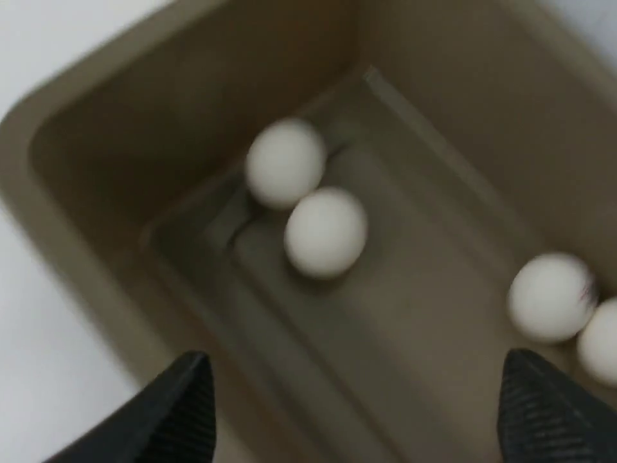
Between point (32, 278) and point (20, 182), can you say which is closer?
point (20, 182)

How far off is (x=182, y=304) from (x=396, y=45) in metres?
0.191

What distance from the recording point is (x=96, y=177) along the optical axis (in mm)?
262

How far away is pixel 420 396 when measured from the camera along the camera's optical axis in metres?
0.290

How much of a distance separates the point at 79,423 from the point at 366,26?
0.849ft

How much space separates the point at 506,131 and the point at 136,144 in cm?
19.2

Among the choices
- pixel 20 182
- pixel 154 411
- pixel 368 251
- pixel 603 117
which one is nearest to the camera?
pixel 154 411

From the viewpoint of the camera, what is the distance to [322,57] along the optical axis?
0.331 meters

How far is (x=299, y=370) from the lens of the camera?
11.53 inches

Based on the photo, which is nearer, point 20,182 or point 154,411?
point 154,411

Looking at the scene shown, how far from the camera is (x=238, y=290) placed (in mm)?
306

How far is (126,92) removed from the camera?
0.252 metres

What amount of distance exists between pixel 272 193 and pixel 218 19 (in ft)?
0.281

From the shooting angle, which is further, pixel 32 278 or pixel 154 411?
pixel 32 278

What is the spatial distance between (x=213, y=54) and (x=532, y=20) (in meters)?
0.147

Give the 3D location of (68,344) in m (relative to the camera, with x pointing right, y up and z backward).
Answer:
(-0.119, -0.056, -0.298)

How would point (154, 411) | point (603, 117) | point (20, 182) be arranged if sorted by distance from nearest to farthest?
point (154, 411)
point (20, 182)
point (603, 117)

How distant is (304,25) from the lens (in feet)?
0.993

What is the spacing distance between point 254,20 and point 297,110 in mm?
77

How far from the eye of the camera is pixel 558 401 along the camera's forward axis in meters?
0.090

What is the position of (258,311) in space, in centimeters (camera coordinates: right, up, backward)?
(-2.6, -4.1, -30.2)

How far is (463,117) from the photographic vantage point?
1.099ft

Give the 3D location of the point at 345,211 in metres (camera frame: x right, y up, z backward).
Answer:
(0.018, 0.010, -0.288)
